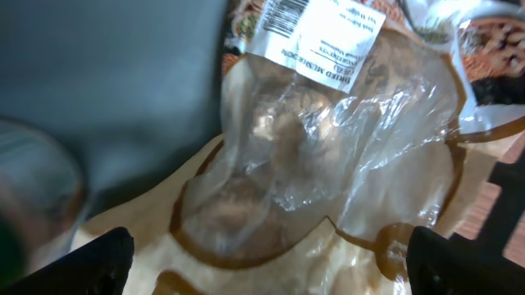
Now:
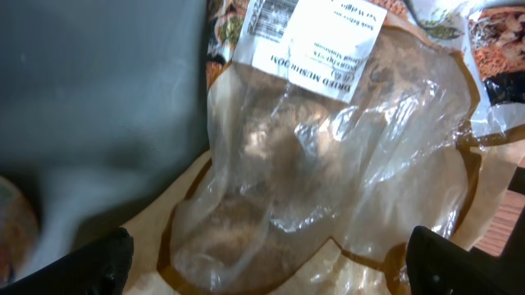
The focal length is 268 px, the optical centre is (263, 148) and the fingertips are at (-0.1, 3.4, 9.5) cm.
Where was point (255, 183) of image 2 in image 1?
[260, 163]
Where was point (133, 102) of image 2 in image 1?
[156, 86]
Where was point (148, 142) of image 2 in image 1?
[168, 122]
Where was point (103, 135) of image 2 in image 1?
[129, 114]
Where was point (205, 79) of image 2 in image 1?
[221, 68]
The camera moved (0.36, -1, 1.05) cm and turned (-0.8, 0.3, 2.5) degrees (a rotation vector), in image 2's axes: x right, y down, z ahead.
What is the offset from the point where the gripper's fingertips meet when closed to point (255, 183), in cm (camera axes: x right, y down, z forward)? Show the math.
Match in image 1: (260, 163)
Lens distortion: small
Without the rotation = (260, 163) rotated by (0.8, -0.3, -2.5) degrees = (259, 159)
Parallax in y = 159 - 183 = -24 px
Pixels from centre = 159 - 148 = 11 px
Depth = (focal length * move down - pixels from centre * move ahead) / parallax = (268 * (-1) - 11 * 1.05) / (-24) = (-268 - 11.55) / (-24) = -279.55 / (-24) = 11.6 cm
Right of the camera = (x - centre x) * depth / focal length = (255 - 263) * 11.6 / 268 = -0.3 cm
Down from the camera = (y - centre y) * depth / focal length = (183 - 148) * 11.6 / 268 = 1.5 cm
From the fingertips = (right, down, depth) - fingertips = (-0.3, 1.5, 11.6) - (-0.1, 3.4, 9.5) = (-0.2, -1.9, 2.1) cm
Is that point where the fingertips would close? no
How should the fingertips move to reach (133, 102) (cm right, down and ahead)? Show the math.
Match in image 1: (156, 86)
Lens distortion: small
Without the rotation = (156, 86) rotated by (0.8, -0.3, -2.5) degrees = (151, 87)
Parallax in x = 151 - 133 = 18 px
Pixels from centre = 151 - 263 = -112 px
Depth = (focal length * move right - pixels from centre * move ahead) / parallax = (268 * 0.36 - (-112) * 1.05) / 18 = (96.48 - (-117.6)) / 18 = 214.08 / 18 = 11.9 cm
Right of the camera = (x - centre x) * depth / focal length = (133 - 263) * 11.9 / 268 = -5.8 cm
Down from the camera = (y - centre y) * depth / focal length = (102 - 148) * 11.9 / 268 = -2.0 cm
From the fingertips = (right, down, depth) - fingertips = (-5.8, -2.0, 11.9) - (-0.1, 3.4, 9.5) = (-5.7, -5.4, 2.4) cm
Is that point where the fingertips would close? no
